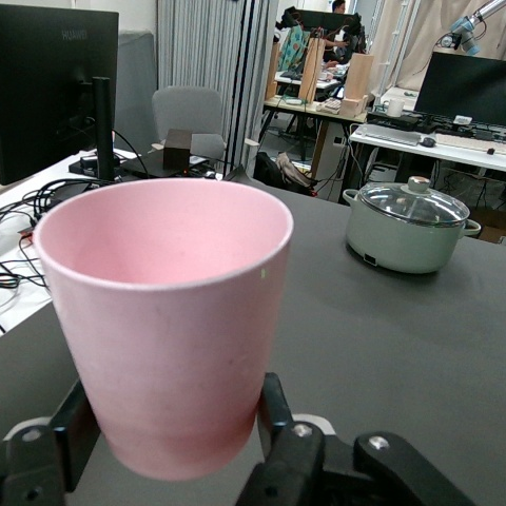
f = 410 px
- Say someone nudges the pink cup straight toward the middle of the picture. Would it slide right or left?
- right
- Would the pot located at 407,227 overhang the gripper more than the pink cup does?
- yes
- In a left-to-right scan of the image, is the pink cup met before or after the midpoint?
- before
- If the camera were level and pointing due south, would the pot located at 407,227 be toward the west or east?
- west
